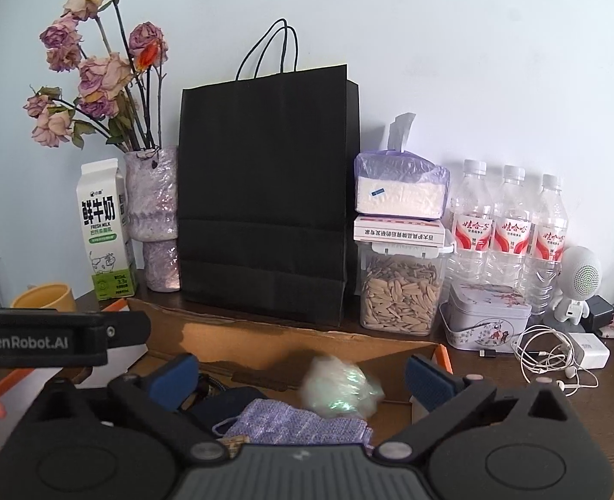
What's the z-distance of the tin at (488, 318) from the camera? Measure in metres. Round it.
About 0.33 m.
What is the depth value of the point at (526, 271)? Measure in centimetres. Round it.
About 38 cm.
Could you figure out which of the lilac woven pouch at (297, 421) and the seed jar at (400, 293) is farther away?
The seed jar.
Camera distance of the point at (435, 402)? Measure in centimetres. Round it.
About 10 cm.
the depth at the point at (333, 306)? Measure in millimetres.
About 403 mm.
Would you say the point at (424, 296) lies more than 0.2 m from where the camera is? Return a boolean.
True
